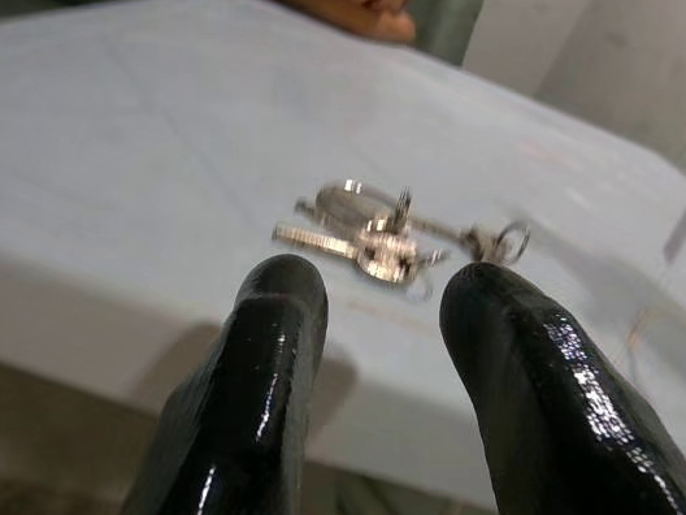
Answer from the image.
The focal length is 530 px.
I'd like to know which is nearer the camera: point x=269, y=176 or point x=114, y=298.
=> Point x=114, y=298, I think.
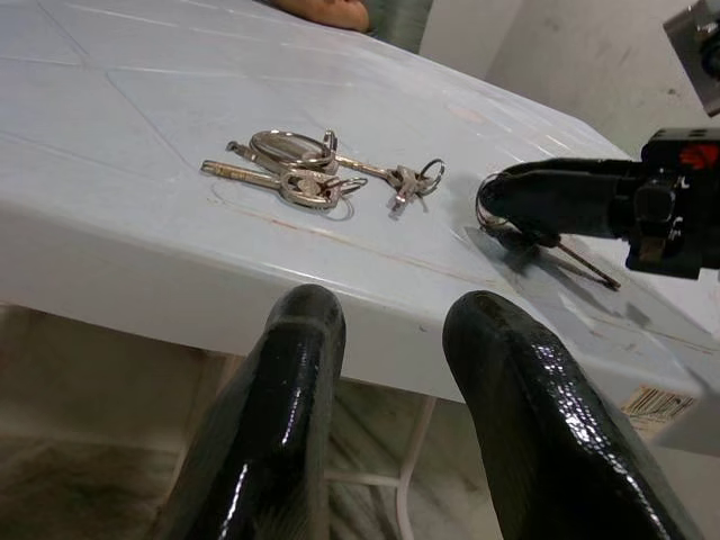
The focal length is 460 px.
I'd like to know which is nearer the camera: point x=199, y=117 or point x=135, y=266.
=> Point x=135, y=266, I think.
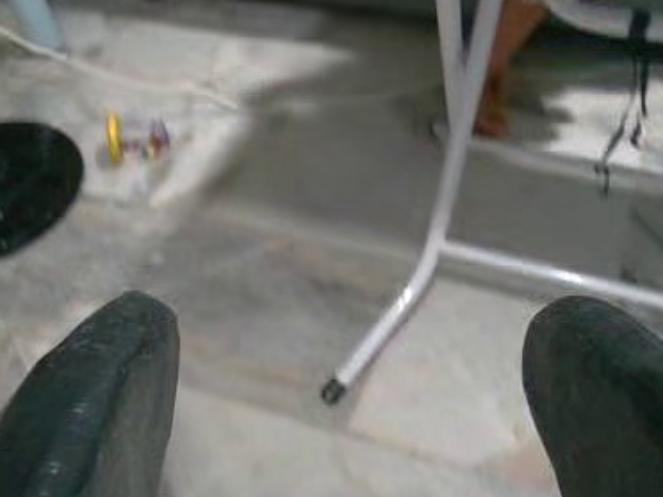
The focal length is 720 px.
I'd like to know which is nearer the camera: point x=107, y=161 or point x=211, y=378.
=> Point x=211, y=378, I think.
